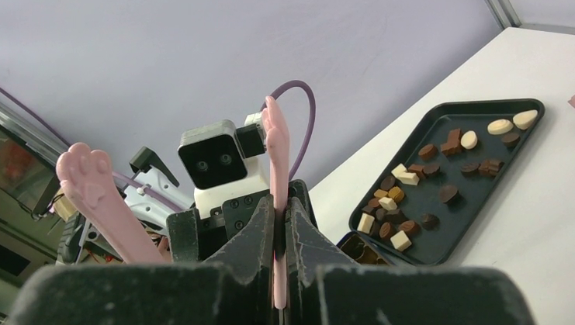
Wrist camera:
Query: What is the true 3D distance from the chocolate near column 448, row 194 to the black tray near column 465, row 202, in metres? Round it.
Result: ~0.03m
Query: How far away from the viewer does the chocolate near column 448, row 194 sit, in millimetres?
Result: About 554mm.
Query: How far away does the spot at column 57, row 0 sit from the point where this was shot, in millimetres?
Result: About 706mm from the camera.
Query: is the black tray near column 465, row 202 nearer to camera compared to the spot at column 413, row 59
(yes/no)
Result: Yes.
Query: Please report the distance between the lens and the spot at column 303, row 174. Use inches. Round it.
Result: Estimated at 37in.
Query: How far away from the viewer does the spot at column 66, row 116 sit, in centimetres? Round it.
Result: About 82cm from the camera.
